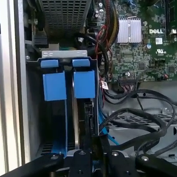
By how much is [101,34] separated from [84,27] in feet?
0.20

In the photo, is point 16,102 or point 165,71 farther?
point 165,71

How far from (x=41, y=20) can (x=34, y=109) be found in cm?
10.1

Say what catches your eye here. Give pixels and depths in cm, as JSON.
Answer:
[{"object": "disk", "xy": [81, 122], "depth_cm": 17.6}]

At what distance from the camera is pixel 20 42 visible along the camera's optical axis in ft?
0.49

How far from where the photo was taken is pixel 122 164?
0.09m

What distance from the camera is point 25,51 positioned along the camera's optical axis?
156 millimetres

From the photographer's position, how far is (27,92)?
6.06 inches

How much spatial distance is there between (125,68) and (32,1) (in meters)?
0.20

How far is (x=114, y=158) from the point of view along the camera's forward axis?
0.10m

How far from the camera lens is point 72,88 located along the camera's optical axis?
0.18 metres

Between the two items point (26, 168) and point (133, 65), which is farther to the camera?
point (133, 65)

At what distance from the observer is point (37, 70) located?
183 mm

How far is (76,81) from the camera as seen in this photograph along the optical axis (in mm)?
169

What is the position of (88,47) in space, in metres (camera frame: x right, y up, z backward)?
(-0.001, 0.062, -0.263)

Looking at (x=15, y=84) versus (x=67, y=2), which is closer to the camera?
(x=67, y=2)

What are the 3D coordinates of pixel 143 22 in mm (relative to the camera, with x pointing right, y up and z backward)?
(101, 122, -321)

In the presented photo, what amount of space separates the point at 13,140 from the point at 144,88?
26.0 cm
